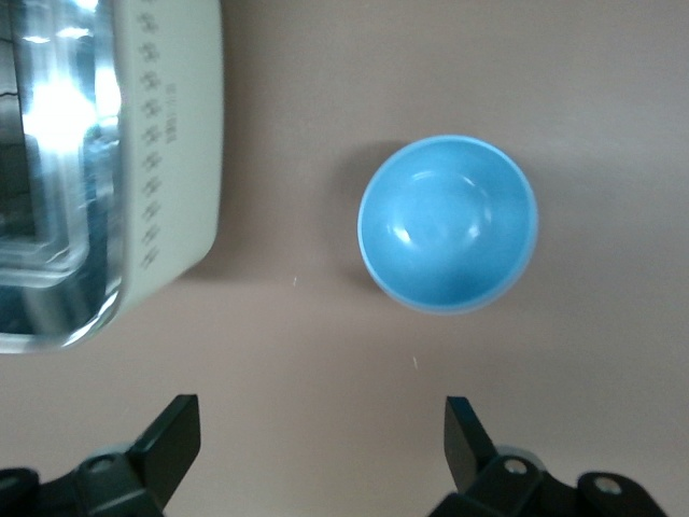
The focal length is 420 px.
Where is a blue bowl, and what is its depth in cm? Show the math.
Position in the image: (448, 212)
Opposite edges: (359, 224), (536, 224)
Size in pixels = 536 − 359 = 177 px
Actual size ≈ 13.7 cm
Depth = focal length × actual size / size in pixels = 420 × 13.7 / 177 = 32.5 cm
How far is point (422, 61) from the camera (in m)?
0.331
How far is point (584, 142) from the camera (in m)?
0.345
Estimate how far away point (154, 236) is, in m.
0.229
